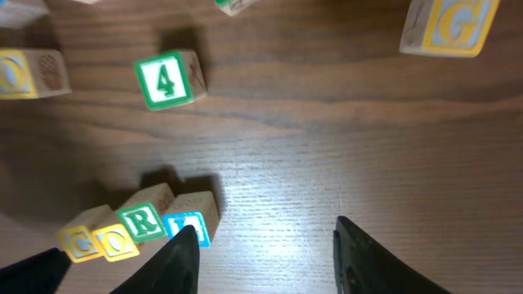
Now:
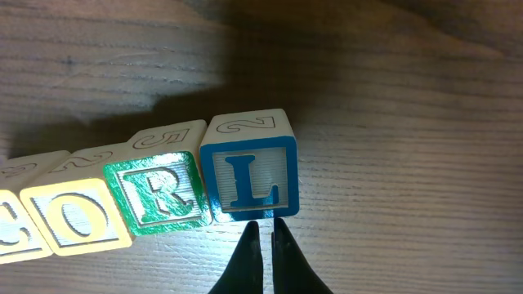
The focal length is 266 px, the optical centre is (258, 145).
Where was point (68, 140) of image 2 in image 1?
[111, 205]
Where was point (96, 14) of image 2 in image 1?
[116, 149]
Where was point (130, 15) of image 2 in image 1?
[129, 148]
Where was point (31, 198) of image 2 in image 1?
[96, 235]
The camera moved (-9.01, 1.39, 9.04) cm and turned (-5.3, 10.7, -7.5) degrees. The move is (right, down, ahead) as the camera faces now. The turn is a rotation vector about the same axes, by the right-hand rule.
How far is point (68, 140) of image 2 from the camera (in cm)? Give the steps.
In image 1: (111, 205)
Lens distortion: small
Corrected for the turn = (111, 205) rotated by (5.3, -10.7, 7.5) degrees = (35, 161)
Shift in x = 35 - 68 = -33 px
Pixels from centre = 35 - 258 = -223 px
Depth = (focal length × move right - pixels from centre × move ahead) / shift = (266 × (-9.01) - (-223) × 9.04) / (-33) = (-2396.66 - (-2015.92)) / (-33) = -380.74 / (-33) = 11.5 cm
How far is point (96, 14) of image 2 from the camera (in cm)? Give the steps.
In image 1: (116, 149)
Lens distortion: small
Corrected for the turn = (116, 149) rotated by (5.3, -10.7, 7.5) degrees = (46, 98)
Shift in y = 98 - 14 = 84 px
Pixels from centre = 98 - 145 = -47 px
Depth = (focal length × move down - pixels from centre × move ahead) / shift = (266 × 1.39 - (-47) × 9.04) / 84 = (369.74 - (-424.88)) / 84 = 794.62 / 84 = 9.5 cm
